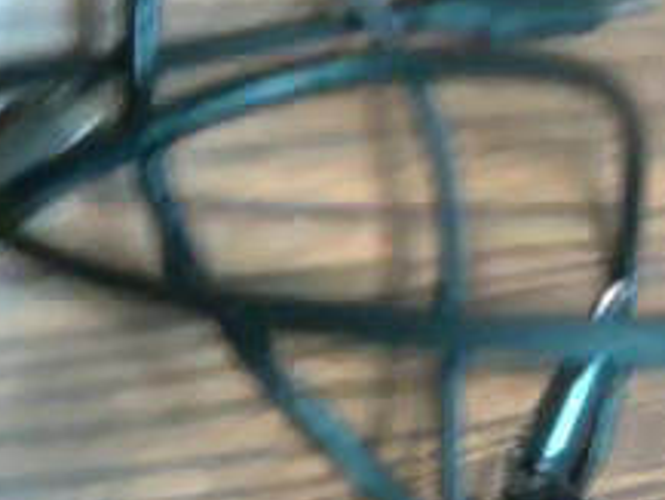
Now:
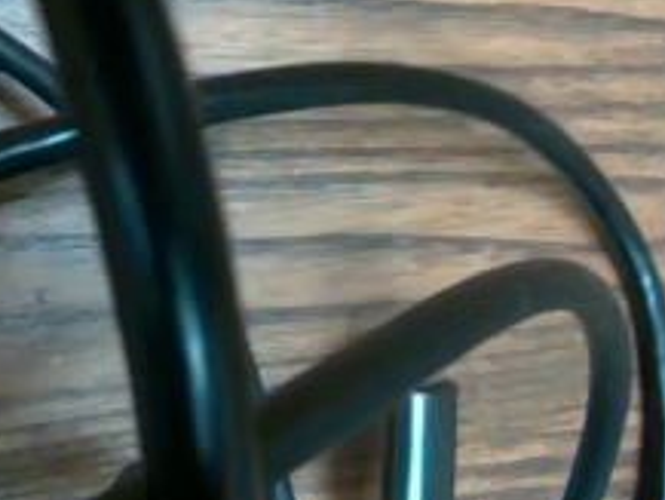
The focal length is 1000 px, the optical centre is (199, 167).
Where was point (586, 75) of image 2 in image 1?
out of view
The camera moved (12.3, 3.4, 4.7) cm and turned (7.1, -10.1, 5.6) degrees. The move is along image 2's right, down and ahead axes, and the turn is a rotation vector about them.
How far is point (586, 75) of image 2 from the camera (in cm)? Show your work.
In image 1: out of view, so can't triangulate
Estimated depth ≈ 15.6 cm
